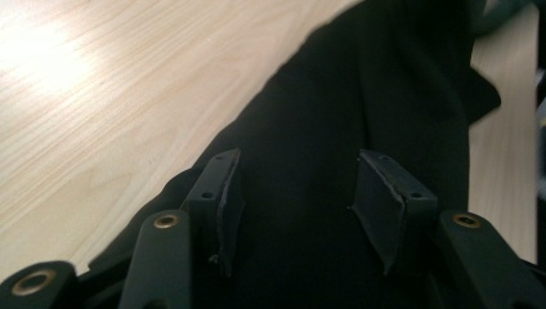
Between the spot at (94, 30) and the spot at (191, 174), the object deeper in the scene is the spot at (94, 30).
Between the spot at (179, 43) and the spot at (430, 125), the object deeper in the scene is the spot at (179, 43).
Between the spot at (487, 146) and the spot at (478, 269), the object deeper in the scene is the spot at (487, 146).
By my estimate, the spot at (34, 59) is 22cm from the camera.
Between the spot at (191, 174) and the spot at (430, 125), the distance is 17cm.
